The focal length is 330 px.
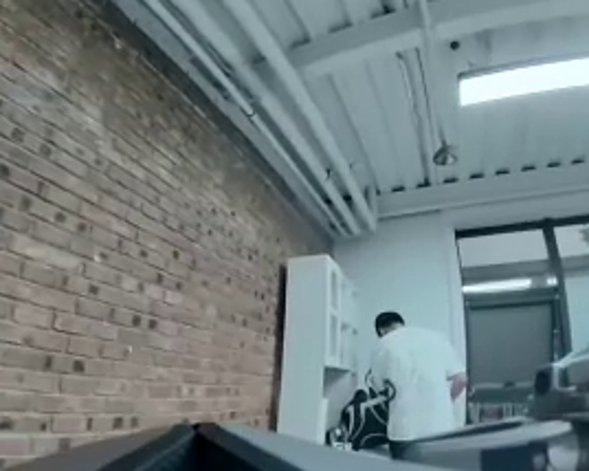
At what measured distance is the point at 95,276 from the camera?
2.817 feet

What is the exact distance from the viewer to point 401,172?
9.800 feet

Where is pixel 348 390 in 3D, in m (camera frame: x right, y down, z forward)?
(0.444, 1.142, 2.432)

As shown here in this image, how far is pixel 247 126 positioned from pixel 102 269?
1.316 metres

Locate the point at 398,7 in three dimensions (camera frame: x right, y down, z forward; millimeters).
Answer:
(591, -1140, 1587)

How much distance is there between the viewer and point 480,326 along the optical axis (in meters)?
2.872

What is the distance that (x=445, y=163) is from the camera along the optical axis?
2.124m

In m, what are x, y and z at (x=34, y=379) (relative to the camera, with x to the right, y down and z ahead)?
(-0.636, 0.375, 0.619)

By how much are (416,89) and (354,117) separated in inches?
17.69

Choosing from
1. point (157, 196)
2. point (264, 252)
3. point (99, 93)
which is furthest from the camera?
point (264, 252)

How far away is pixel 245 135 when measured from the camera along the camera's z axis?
1959 mm

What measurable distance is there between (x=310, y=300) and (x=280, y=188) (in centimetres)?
81.8

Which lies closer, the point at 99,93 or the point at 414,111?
the point at 99,93

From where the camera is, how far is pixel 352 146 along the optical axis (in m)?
2.636

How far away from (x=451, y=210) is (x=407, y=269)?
68.3 centimetres

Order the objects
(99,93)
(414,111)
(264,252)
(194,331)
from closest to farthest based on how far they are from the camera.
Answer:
(99,93)
(194,331)
(264,252)
(414,111)

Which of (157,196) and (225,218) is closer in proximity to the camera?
(157,196)

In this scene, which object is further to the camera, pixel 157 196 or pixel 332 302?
pixel 332 302

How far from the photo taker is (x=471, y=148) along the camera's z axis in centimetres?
267.0

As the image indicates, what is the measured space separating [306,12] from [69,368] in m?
1.910

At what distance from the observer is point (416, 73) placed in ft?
6.585

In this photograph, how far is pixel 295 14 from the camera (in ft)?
5.321

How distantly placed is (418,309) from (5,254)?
292.1 centimetres
